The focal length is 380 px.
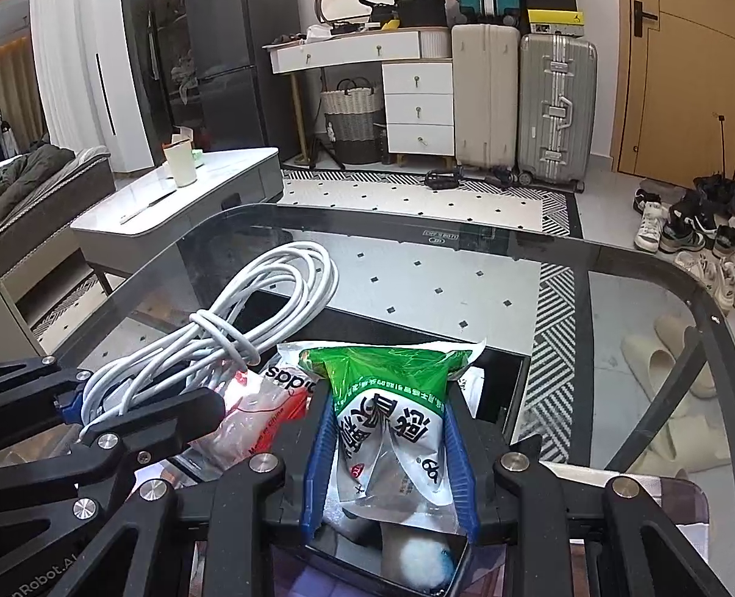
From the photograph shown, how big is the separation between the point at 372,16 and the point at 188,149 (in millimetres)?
1247

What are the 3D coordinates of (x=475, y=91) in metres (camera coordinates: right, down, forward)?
(0.471, -0.930, 1.442)

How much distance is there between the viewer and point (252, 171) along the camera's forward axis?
3.414ft

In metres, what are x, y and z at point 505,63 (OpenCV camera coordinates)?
(0.576, -1.012, 1.298)

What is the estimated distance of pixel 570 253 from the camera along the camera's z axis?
39.5cm

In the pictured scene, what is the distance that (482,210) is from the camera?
1402 millimetres

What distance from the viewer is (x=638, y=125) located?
151.1 centimetres

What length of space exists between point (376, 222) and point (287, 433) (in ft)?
1.347

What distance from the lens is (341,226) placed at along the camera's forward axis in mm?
495

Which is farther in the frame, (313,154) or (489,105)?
(313,154)

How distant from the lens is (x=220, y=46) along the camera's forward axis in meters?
1.698

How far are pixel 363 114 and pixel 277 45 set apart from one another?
2.066ft

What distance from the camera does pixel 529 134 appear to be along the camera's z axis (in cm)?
145.7

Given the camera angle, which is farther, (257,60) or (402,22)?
(257,60)

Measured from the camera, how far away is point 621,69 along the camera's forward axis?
1.373m

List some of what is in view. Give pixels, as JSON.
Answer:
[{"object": "glass table", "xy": [644, 318]}]

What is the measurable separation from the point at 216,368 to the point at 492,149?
5.732 feet

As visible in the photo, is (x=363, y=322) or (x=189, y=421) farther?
(x=363, y=322)
